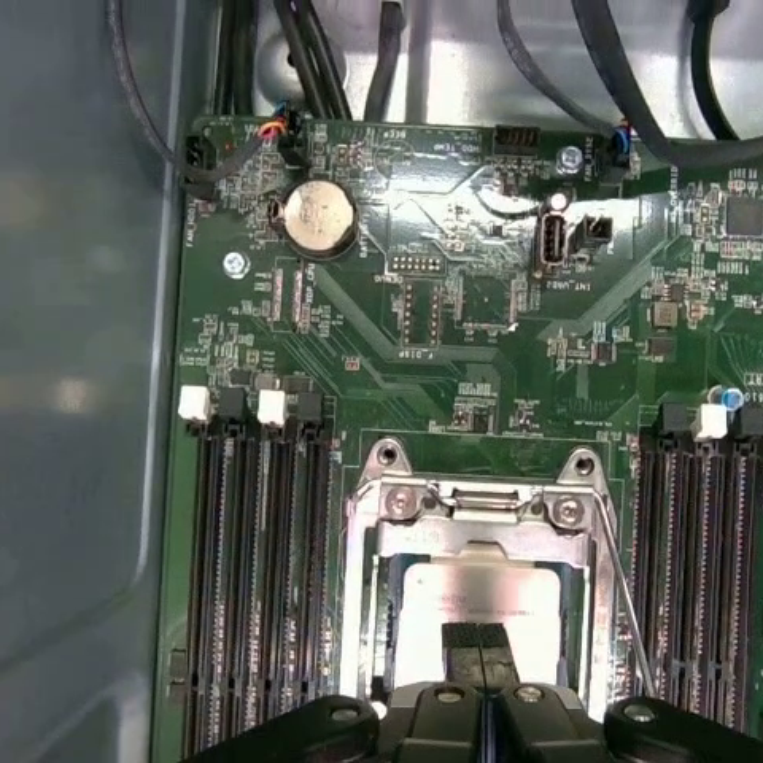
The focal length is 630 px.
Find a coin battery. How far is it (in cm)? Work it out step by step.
Pixel: (318, 216)
Edge pixels: (291, 186), (346, 250)
Apparent span = sqrt((346 - 291)^2 + (250 - 186)^2) = 84 px
Physical span: about 2.3 cm
Depth = focal length * physical span / apparent span = 630 * 2.3 / 84 = 17.2 cm
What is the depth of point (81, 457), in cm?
14.1
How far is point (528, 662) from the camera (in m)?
0.17
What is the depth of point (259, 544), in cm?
17.8
